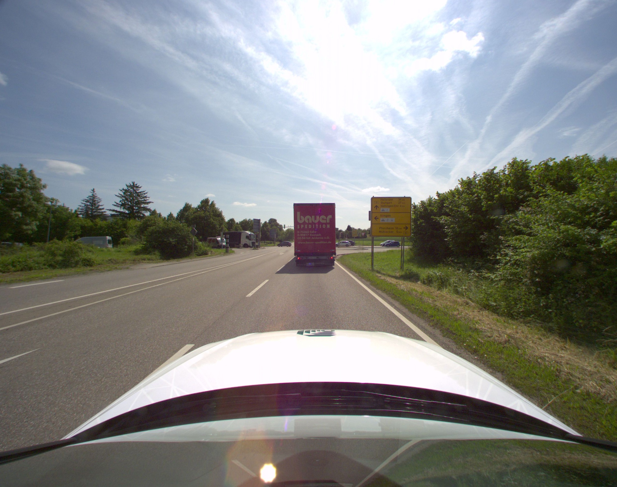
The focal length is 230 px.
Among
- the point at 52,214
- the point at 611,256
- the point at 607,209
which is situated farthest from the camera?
the point at 52,214

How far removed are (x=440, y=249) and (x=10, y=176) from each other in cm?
3530

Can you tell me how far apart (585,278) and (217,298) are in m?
8.19

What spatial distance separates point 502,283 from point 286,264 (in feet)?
39.5

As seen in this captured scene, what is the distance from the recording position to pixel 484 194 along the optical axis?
961 centimetres

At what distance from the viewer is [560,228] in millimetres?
4873

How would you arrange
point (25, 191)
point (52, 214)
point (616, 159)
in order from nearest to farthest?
point (616, 159)
point (25, 191)
point (52, 214)

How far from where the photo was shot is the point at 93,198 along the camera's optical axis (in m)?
59.2

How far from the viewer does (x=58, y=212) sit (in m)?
31.7

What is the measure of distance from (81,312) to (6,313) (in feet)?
5.44

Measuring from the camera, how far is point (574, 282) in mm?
4874

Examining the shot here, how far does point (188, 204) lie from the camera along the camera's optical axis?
4699 cm

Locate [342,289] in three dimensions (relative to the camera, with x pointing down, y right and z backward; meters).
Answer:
(1.51, 0.95, -7.42)

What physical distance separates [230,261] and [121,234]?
3881 cm

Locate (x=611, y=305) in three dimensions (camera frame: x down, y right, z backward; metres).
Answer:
(1.12, 5.36, -4.14)

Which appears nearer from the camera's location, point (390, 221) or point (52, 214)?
point (390, 221)

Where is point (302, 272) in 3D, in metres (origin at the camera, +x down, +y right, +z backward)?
(1.52, -0.52, -11.56)

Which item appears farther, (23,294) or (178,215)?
(178,215)

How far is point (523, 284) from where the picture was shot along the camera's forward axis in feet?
19.2

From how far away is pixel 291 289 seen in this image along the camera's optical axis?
7.39 meters

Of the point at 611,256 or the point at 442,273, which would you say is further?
the point at 442,273

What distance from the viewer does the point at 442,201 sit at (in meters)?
15.1

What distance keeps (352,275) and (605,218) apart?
24.4 ft
